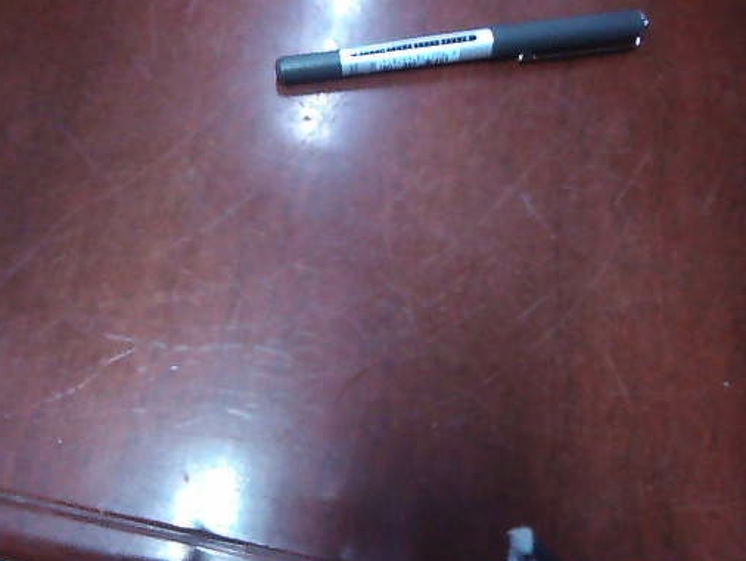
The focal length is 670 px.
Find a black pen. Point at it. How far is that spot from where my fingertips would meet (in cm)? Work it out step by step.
Where the fingertips would meet: pixel (246, 542), depth ≈ 9.5 cm
Black pen: pixel (602, 31), depth ≈ 24.2 cm
Ahead = object depth - fingertip depth = 24.2 - 9.5 = 14.7 cm
Right of the fingertips ≈ 11.3 cm
Down from the fingertips ≈ -12.5 cm
Distance = sqrt(ahead^2 + right^2 + down^2) = sqrt(14.7^2 + 11.3^2 + (-12.5)^2) = 22.4 cm
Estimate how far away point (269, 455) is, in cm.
20.3
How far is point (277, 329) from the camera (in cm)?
21.6
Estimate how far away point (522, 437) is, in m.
0.203
